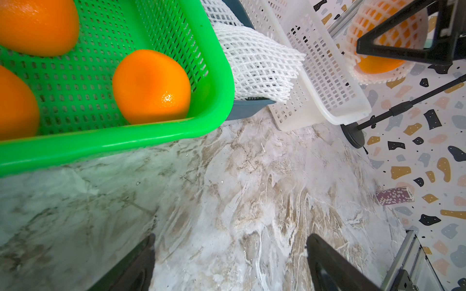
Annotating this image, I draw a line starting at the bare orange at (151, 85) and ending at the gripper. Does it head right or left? right
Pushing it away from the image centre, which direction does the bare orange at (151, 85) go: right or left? left
